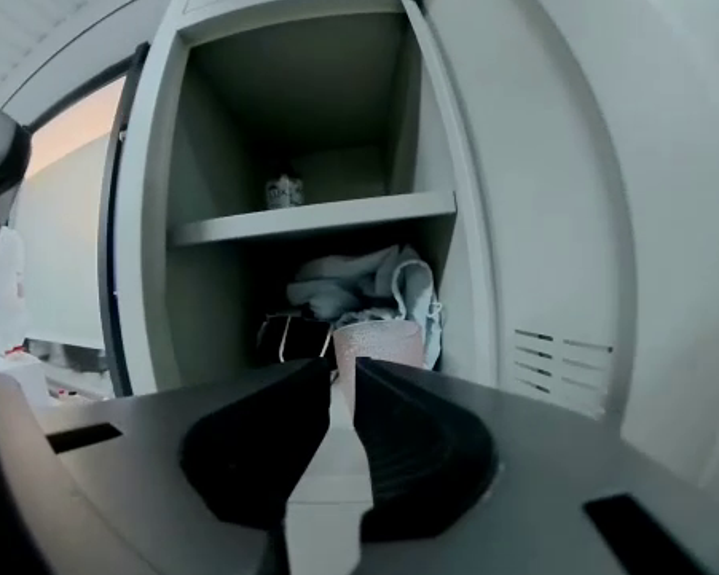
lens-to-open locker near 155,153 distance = 14 centimetres
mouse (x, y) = no mouse visible
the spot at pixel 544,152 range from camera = 9 centimetres
